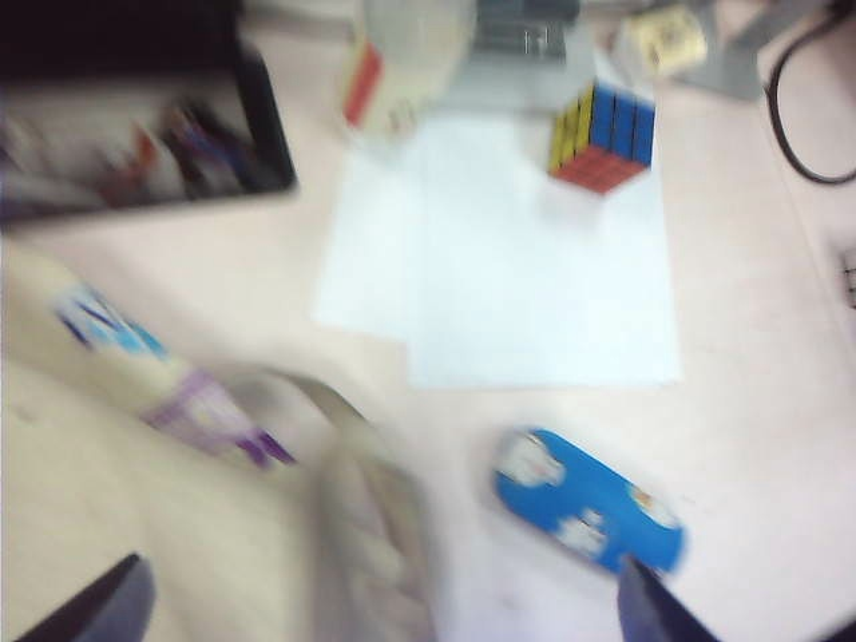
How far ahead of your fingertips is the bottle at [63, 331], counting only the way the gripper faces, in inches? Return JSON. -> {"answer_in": 8.1}
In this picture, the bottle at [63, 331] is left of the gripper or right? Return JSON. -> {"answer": "left"}
